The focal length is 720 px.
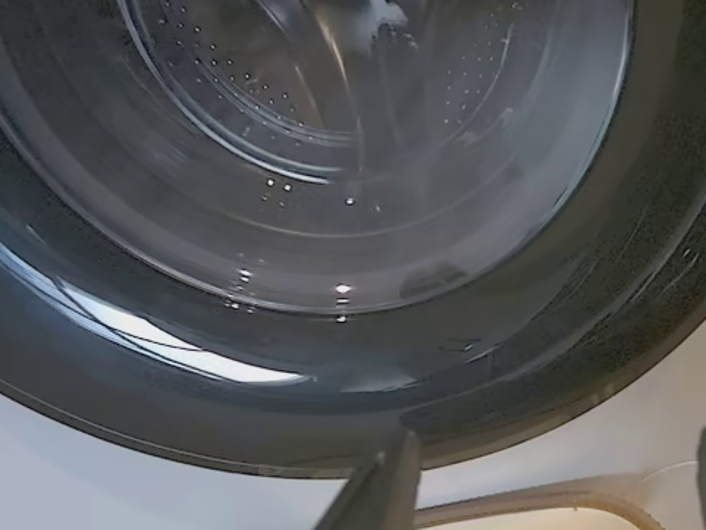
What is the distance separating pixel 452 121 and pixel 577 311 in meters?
0.119

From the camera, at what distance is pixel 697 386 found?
0.446 meters

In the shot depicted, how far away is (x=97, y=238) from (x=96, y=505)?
0.659 feet

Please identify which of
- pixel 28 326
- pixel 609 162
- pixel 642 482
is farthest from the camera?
pixel 642 482

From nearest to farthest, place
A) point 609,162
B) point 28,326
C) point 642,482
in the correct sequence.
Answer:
point 609,162, point 28,326, point 642,482

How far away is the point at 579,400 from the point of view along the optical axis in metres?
0.395

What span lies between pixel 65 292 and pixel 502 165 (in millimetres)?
226

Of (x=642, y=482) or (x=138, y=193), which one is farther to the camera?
(x=642, y=482)

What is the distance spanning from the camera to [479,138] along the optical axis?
377 mm

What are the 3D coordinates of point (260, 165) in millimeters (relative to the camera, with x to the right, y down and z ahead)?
(-45, -50, 404)

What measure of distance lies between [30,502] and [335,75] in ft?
1.105

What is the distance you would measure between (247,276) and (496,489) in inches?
9.07

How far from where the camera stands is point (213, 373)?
0.415 metres

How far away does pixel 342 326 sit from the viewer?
41.0 centimetres

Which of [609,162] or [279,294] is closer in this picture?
[609,162]

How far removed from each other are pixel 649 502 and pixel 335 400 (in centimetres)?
27.1

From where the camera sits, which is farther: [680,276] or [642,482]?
[642,482]

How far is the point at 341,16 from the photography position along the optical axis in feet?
1.193

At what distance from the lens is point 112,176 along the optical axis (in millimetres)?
409

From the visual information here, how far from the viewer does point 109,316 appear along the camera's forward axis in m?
0.409

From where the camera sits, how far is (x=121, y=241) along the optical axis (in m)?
0.412

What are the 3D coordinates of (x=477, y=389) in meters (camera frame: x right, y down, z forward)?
(0.068, 0.071, 0.403)

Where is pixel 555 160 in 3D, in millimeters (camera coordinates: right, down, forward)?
(101, -54, 364)
